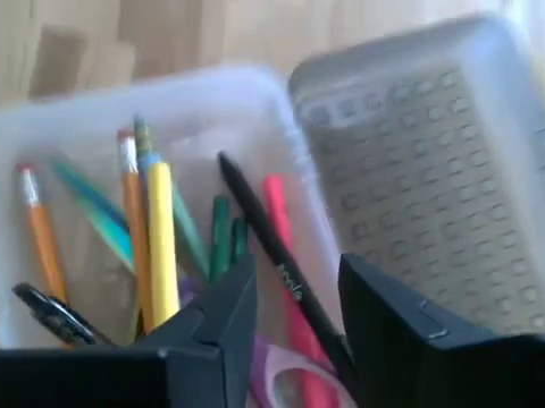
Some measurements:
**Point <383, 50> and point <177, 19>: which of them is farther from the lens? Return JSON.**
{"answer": "point <383, 50>"}

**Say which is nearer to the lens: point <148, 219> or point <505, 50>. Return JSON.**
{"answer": "point <148, 219>"}

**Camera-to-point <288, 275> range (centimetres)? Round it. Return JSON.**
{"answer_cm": 18}

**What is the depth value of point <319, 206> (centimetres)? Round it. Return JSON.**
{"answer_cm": 19}

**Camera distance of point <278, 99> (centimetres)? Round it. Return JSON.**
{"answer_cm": 19}

